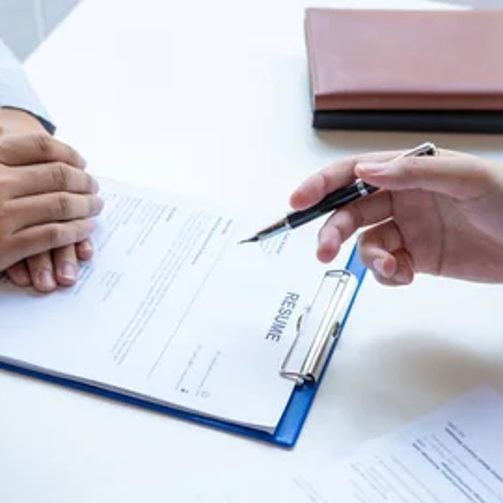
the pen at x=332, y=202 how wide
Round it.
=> My estimate is 1 cm.
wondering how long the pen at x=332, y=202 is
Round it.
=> 14 cm or so.
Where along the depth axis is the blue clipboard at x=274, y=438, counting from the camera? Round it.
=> About 74 cm.
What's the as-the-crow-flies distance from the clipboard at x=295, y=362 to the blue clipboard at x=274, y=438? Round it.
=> Roughly 6 cm.
